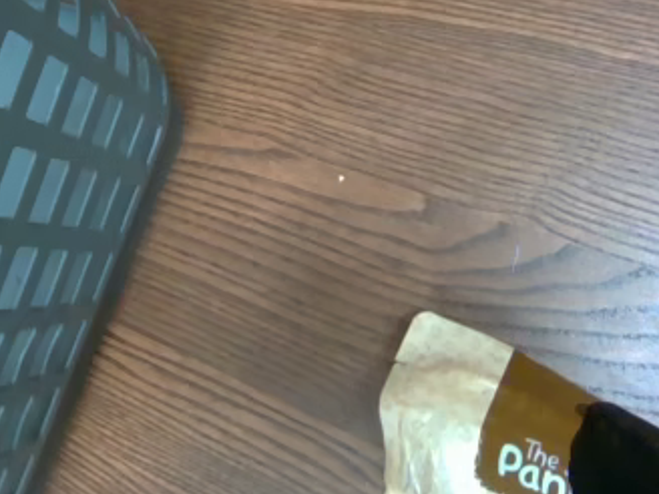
[request] The spot at pixel (591, 245) — depth in meters? Reply in plain English.
[reply] Maybe 0.312 m.
[request] 0.2 m: is the spot at pixel (230, 248) farther than that from the camera? (yes/no)
[reply] Yes
[request] What is the depth value of the spot at pixel (119, 414) in meters? Reply in plain English.
[reply] Looks like 0.358 m.
[request] The spot at pixel (569, 229) from the spot at pixel (224, 193), distance in meters? Reply in plain English.
[reply] Approximately 0.174 m.
[request] Depth to the spot at pixel (61, 446), please. Use meters. Reply in plain English.
[reply] The camera is 0.364 m from the spot at pixel (61, 446).
[request] What distance is the spot at pixel (205, 103) from the camera at in meters? Reply in plain English.
[reply] The camera is 0.361 m from the spot at pixel (205, 103).
[request] distance camera the spot at pixel (569, 229)
Use meters. Reply in plain English.
[reply] It's roughly 0.315 m from the lens.
